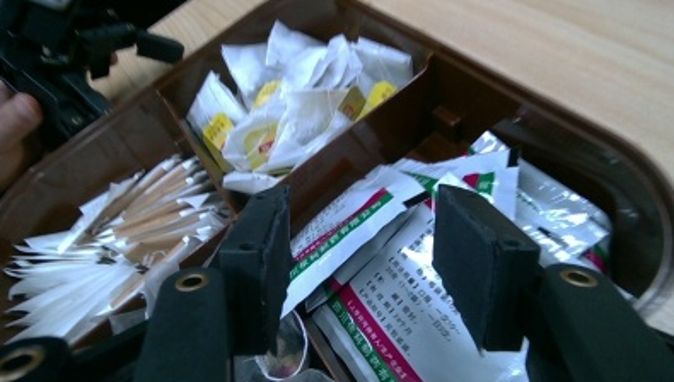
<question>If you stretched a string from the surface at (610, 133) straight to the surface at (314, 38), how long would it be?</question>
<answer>190 millimeters.</answer>
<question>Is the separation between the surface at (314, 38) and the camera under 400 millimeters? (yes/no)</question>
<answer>Yes.</answer>
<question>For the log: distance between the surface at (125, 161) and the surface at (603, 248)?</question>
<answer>274 millimeters.</answer>
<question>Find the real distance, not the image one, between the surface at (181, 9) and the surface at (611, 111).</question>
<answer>422 millimeters.</answer>
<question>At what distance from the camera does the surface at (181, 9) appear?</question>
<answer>415 millimeters.</answer>
